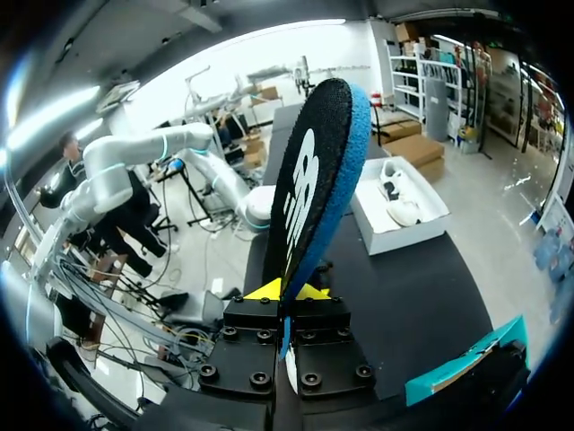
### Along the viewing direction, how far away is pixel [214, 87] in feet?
10.2 feet.

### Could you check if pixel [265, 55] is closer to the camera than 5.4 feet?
No.

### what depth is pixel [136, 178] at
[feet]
6.0 feet.

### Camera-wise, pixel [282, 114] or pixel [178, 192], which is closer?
Pixel [282, 114].

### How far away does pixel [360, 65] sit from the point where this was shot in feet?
10.6 feet.

